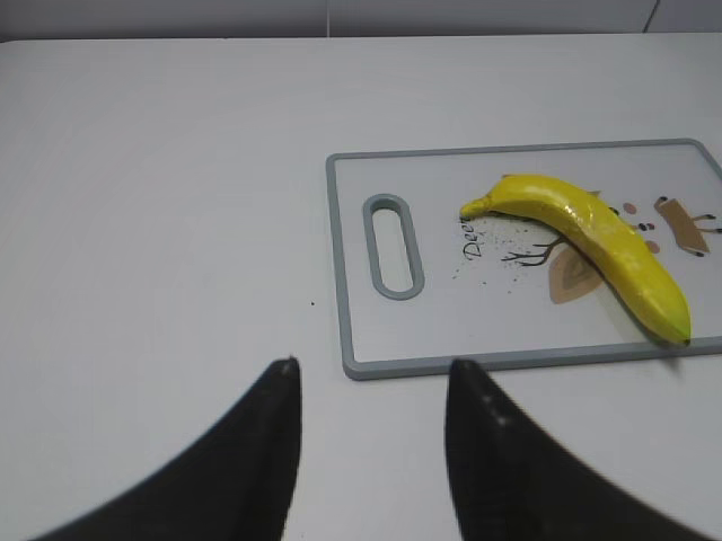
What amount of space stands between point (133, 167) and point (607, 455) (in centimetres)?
45.5

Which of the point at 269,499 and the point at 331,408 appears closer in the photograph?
the point at 269,499

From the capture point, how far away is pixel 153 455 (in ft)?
1.130

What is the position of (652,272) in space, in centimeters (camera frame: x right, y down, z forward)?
(20.5, 1.3, 39.6)

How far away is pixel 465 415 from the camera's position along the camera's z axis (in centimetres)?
10.0

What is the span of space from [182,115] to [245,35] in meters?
0.184

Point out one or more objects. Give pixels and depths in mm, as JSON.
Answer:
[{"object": "cutting board", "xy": [372, 365], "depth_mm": 381}]

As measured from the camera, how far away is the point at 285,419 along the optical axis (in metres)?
0.100

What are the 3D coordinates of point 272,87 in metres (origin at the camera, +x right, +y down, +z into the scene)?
(-0.101, -0.183, 0.608)

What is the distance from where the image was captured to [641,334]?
15.72 inches

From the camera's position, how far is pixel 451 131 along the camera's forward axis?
559 millimetres

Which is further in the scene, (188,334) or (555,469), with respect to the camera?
(188,334)

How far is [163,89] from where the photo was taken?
1.982 ft

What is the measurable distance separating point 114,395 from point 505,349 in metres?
0.268

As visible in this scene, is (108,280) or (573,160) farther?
(573,160)

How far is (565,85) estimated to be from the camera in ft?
2.010

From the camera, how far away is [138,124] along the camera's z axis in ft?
1.848

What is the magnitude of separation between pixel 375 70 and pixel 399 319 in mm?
342
